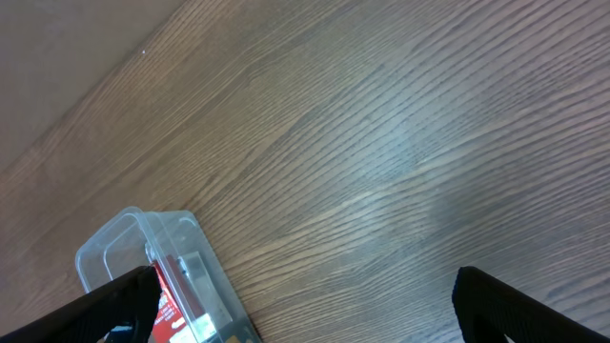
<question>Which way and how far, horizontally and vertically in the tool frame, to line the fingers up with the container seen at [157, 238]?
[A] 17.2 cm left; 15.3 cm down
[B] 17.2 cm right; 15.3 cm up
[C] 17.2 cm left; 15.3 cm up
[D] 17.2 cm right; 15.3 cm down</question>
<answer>[A]</answer>
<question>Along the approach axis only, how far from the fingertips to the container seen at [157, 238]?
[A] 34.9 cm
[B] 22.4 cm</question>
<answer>[B]</answer>
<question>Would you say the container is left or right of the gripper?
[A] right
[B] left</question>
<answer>[B]</answer>
